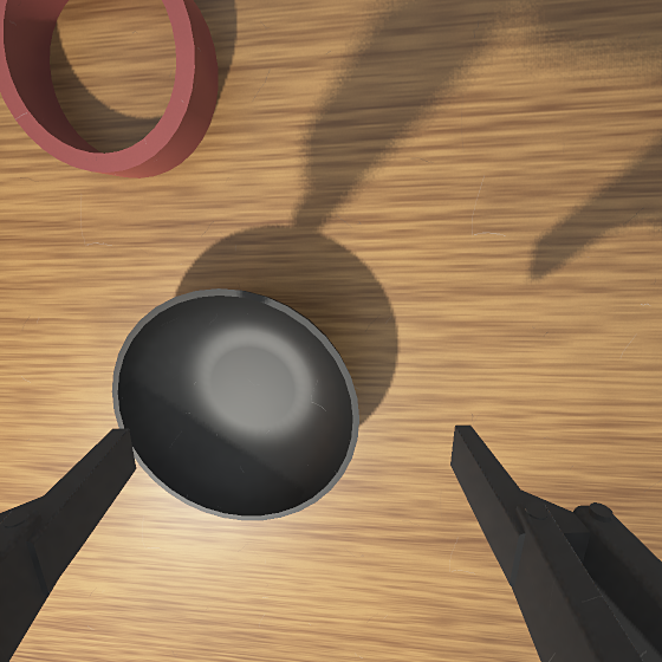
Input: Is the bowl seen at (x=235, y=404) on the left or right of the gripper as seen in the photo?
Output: Left
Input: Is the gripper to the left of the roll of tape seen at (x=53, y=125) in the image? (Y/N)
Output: N
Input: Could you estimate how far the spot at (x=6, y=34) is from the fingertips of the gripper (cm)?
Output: Roughly 20.8 centimeters
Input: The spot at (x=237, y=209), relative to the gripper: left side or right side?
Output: Left
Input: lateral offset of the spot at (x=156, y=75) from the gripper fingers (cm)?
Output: 6.7 centimeters left
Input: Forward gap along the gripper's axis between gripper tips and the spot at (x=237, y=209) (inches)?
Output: Roughly 3.6 inches
